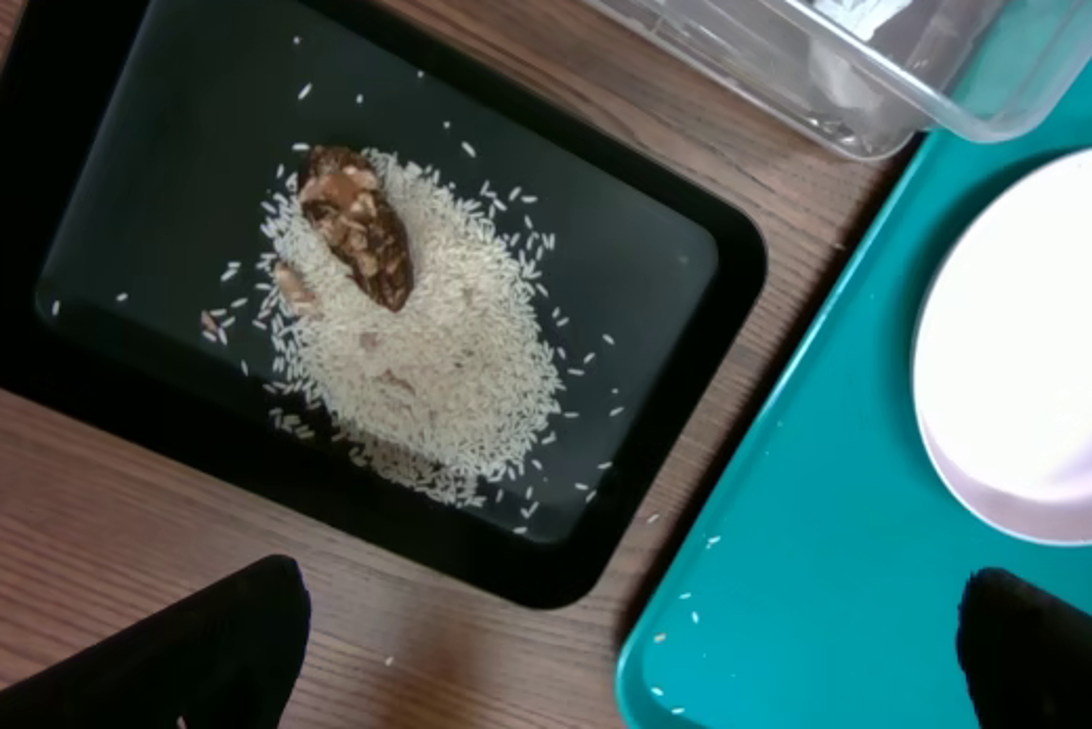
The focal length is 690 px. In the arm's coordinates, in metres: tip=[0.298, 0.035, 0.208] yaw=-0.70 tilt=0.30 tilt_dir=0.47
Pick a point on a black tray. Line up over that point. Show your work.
Black tray: pixel (145, 112)
Going straight down, the gripper lands at: (578, 341)
Offset right in the image ≈ -0.169 m
Offset up in the image ≈ 0.093 m
Image right, in the arm's axes = (cos(yaw), sin(yaw)) = (cos(-0.70), sin(-0.70)) = (0.765, -0.644)
Image up, in the arm's axes = (-sin(yaw), cos(yaw)) = (0.644, 0.765)
Move = offset right × image right + offset up × image up = -0.169 × (0.765, -0.644) + 0.093 × (0.644, 0.765) = (-0.069, 0.180) m
Target = tip + move = (0.298, 0.035) + (-0.069, 0.180) = (0.229, 0.215) m
Distance to move = √((-0.069)² + 0.180²) = 0.193 m
Already lined up (within 0.02 m)? 0.193 ≥ 0.02, so no
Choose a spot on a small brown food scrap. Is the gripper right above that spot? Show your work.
Small brown food scrap: pixel (351, 215)
Going straight down, the gripper lands at: (578, 341)
Offset right in the image ≈ -0.087 m
Offset up in the image ≈ 0.054 m
Image right, in the arm's axes = (cos(yaw), sin(yaw)) = (cos(-0.70), sin(-0.70)) = (0.765, -0.644)
Image up, in the arm's axes = (-sin(yaw), cos(yaw)) = (0.644, 0.765)
Move = offset right × image right + offset up × image up = -0.087 × (0.765, -0.644) + 0.054 × (0.644, 0.765) = (-0.032, 0.097) m
Target = tip + move = (0.298, 0.035) + (-0.032, 0.097) = (0.266, 0.132) m
Distance to move = √((-0.032)² + 0.097²) = 0.102 m
Lined up (within 0.02 m)? 0.102 ≥ 0.02, so no
